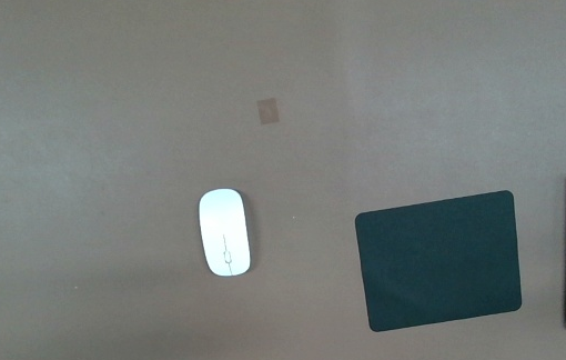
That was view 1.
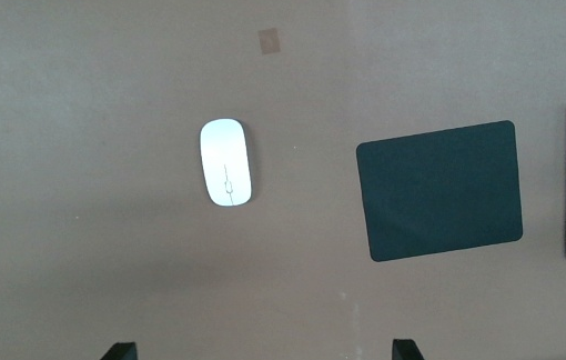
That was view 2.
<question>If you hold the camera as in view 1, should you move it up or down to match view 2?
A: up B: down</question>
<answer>B</answer>
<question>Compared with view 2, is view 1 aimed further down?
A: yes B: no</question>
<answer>B</answer>
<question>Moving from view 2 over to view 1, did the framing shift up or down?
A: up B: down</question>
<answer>A</answer>
